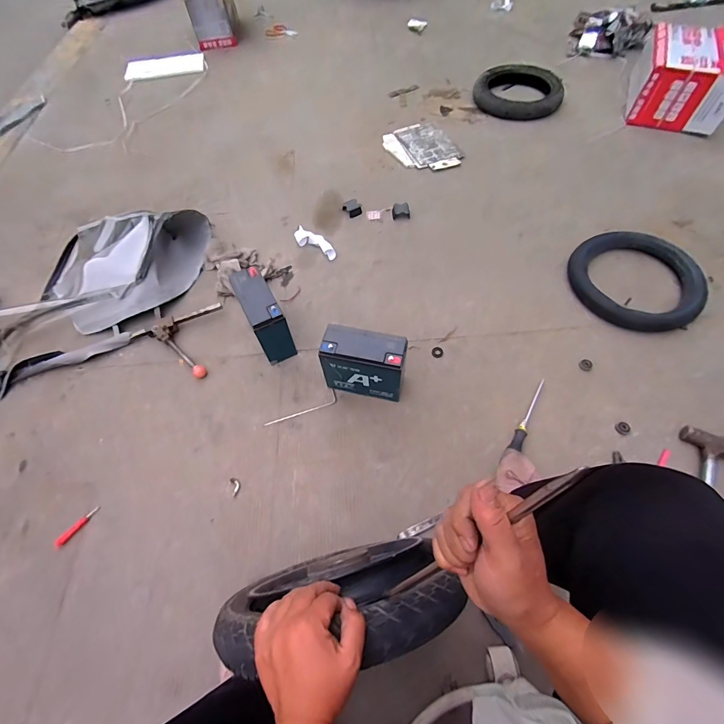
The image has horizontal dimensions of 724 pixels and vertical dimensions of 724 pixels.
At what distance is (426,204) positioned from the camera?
4.193 feet

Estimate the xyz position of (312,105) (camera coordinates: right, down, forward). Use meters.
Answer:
(-0.203, -1.055, 1.515)

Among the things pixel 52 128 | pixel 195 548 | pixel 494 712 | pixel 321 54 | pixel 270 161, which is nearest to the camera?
pixel 494 712

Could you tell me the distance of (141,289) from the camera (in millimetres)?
1009

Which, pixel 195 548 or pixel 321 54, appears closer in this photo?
pixel 195 548

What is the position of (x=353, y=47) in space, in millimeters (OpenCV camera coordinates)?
(-42, -1547, 1813)

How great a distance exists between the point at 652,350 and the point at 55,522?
1.399 m

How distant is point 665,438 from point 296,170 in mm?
1368

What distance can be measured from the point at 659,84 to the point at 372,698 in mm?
1966

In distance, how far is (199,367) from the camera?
3.026ft

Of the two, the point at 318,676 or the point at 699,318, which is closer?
the point at 318,676

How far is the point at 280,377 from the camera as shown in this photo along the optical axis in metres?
0.925

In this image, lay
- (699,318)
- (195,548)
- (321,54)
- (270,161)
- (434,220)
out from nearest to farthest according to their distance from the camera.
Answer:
1. (195,548)
2. (699,318)
3. (434,220)
4. (270,161)
5. (321,54)

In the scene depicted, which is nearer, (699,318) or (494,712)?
(494,712)

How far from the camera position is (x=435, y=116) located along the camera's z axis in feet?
4.955

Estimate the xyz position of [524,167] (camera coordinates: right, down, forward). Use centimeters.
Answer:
(62.5, -74.7, 141.8)

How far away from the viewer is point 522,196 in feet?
4.213

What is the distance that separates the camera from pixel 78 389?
93.7cm

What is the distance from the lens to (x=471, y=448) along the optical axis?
82.4 cm

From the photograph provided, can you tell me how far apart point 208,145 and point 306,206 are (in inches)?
22.96

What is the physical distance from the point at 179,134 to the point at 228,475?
1.464 m

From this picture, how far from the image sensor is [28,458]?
853 millimetres

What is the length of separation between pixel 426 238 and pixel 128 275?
2.901 ft
